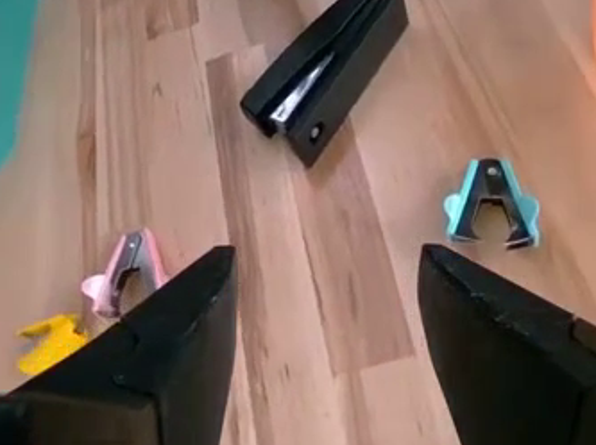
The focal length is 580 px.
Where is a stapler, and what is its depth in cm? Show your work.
Pixel: (299, 99)
Opposite edges: (299, 37), (365, 87)
Size in pixels = √((365 - 299)² + (87 - 37)²) = 83 px
Physical size ≈ 5.2 cm
Depth = focal length × physical size / size in pixels = 580 × 5.2 / 83 = 36.3 cm
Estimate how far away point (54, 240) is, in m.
0.383
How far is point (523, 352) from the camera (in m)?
0.069
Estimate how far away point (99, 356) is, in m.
0.065
